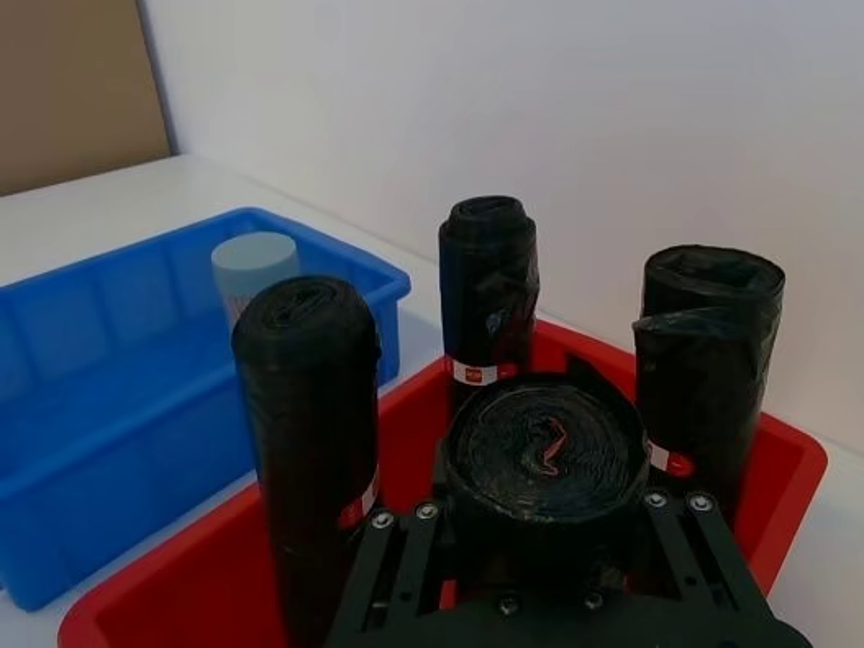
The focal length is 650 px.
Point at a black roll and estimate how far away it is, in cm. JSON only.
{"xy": [304, 337], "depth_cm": 18.1}
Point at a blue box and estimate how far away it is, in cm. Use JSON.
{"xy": [100, 463], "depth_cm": 27.4}
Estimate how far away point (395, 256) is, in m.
0.58
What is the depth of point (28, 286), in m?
0.38
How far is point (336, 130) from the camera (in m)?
0.58
